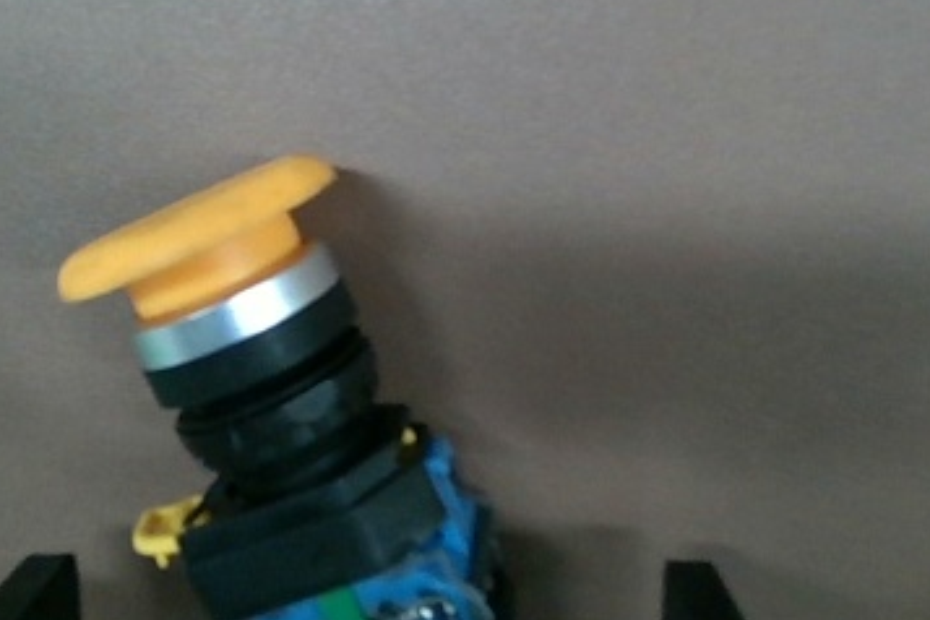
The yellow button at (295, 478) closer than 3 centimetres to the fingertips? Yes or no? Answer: No
